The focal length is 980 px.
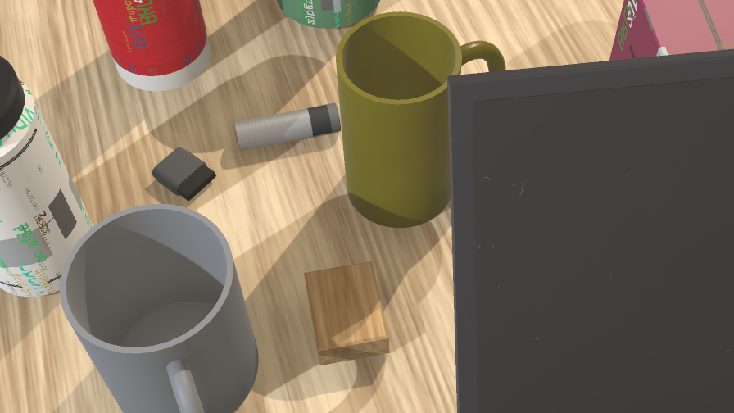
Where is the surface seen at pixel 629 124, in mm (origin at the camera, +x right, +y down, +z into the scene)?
(107, -34, 400)

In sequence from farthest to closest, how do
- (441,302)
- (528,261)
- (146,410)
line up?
(441,302)
(146,410)
(528,261)

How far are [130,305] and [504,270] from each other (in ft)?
0.710

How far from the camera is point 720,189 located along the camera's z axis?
1.376 ft

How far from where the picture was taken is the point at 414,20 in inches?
20.86

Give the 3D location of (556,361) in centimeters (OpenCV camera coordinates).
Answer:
(8.9, 7.3, 46.2)

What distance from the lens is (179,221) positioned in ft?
1.600

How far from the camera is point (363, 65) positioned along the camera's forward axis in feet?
1.803

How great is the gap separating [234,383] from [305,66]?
0.805 ft

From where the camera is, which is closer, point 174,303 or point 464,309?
point 464,309

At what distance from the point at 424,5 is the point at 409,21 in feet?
0.547

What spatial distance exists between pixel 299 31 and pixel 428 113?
0.680 ft

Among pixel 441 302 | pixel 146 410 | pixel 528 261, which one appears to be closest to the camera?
pixel 528 261

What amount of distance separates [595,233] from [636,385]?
0.093m

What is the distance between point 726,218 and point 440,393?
7.05 inches

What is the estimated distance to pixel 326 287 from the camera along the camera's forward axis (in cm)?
54.0

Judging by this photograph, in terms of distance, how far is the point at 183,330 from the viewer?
0.546 meters

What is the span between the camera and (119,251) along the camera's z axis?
0.498m

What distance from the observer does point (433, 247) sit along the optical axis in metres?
0.576

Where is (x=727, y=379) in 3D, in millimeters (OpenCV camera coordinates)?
(175, 84, 475)

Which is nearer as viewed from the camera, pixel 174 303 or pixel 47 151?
pixel 47 151

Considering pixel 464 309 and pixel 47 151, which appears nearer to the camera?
pixel 464 309

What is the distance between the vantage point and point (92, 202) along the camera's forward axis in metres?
0.603
